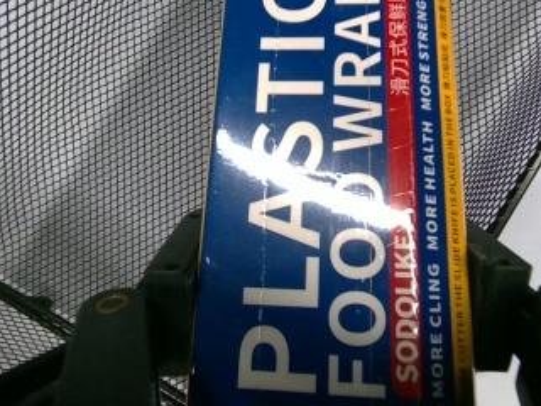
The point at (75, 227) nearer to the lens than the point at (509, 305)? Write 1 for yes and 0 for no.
0

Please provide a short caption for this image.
A blue box of Sodolike plastic food wrap is held between black gripper jaws in front of a mesh backdrop.

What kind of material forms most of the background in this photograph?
Dark mesh netting

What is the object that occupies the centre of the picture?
A box of plastic food wrap

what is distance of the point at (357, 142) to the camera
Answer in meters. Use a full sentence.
The photo places the point at (357, 142) at a depth of 0.073 m.

